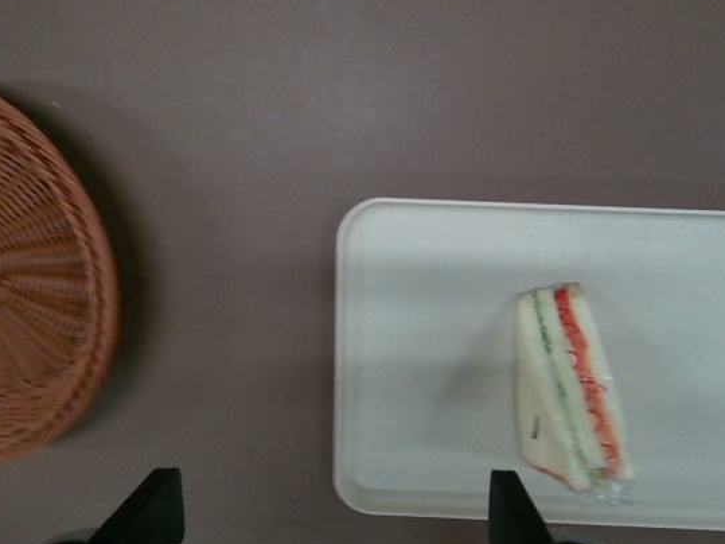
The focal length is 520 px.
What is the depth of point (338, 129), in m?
0.38
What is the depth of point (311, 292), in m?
0.41
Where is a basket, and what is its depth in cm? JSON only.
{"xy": [19, 268], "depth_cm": 39.6}
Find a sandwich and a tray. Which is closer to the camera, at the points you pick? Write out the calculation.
Sandwich: pixel (572, 388), depth ≈ 34.3 cm
Tray: pixel (416, 383), depth ≈ 42.3 cm
Compare the depths: 34.3 < 42.3
Closer to the camera: sandwich
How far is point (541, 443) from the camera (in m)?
0.36
